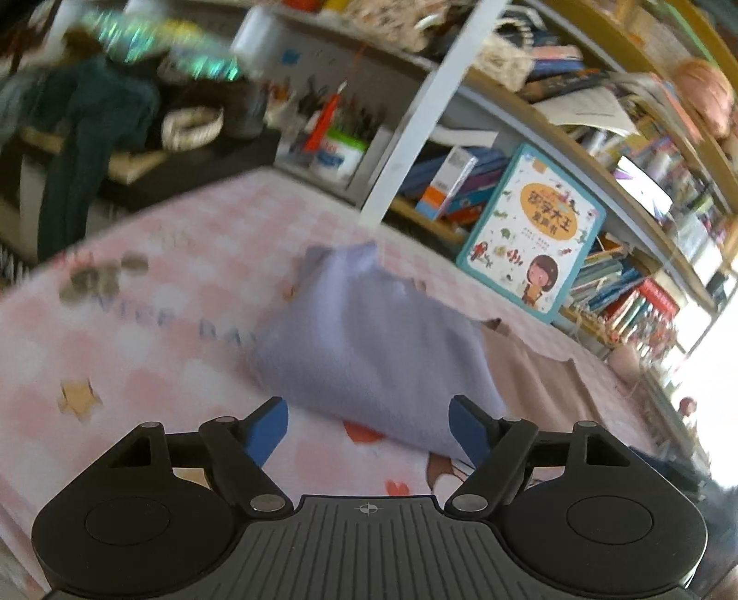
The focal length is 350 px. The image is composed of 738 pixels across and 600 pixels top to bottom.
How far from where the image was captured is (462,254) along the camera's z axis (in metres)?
0.589

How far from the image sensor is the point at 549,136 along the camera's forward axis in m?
0.519

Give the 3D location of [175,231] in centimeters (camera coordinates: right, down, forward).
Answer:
(-17.9, -8.0, 27.4)

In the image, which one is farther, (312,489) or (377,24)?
(377,24)

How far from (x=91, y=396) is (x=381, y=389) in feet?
0.558

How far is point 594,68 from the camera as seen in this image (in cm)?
43.8

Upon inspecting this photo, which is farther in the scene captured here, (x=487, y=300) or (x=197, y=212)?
(x=487, y=300)

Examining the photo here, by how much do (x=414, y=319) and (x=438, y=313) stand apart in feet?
0.136

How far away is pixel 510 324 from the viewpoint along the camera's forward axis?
50.7cm

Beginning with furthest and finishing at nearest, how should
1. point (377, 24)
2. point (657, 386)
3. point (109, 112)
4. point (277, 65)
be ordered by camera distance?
1. point (277, 65)
2. point (657, 386)
3. point (377, 24)
4. point (109, 112)

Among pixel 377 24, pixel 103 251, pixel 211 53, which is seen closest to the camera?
pixel 103 251

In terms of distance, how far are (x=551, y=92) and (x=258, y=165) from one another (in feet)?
1.804

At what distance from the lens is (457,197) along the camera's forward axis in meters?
0.622

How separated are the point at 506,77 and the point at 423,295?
42.7cm

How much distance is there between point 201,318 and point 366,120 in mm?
639

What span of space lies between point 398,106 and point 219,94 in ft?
1.508

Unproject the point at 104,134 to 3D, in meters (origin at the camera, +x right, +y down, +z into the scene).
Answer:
(-0.285, -0.197, 0.247)

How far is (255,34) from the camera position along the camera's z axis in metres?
0.501

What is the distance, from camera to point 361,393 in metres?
0.203

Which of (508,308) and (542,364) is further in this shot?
(508,308)

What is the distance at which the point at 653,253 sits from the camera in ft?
2.065

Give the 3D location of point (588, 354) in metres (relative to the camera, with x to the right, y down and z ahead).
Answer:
(0.466, 0.077, 0.629)

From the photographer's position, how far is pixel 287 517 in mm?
57
